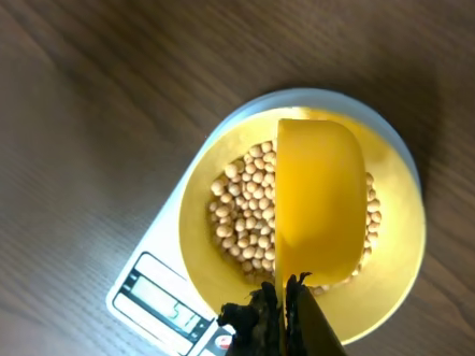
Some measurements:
**is there a yellow scoop here
(yes/no)**
yes

**Point to the bowl, then give the depth in cm.**
(405, 271), 16.9 centimetres

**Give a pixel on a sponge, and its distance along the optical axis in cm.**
I can't answer that: there isn't a sponge in the photo.

